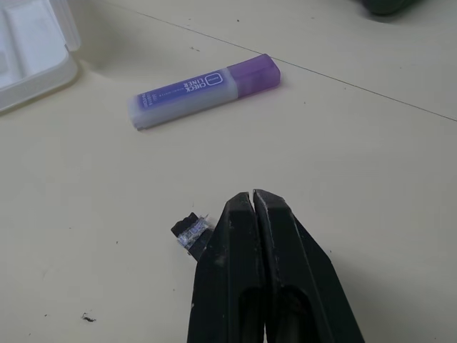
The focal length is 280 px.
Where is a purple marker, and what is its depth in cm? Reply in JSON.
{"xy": [203, 91], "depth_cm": 20.5}
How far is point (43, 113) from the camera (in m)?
0.237
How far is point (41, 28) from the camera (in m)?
0.310
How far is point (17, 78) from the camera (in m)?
0.256
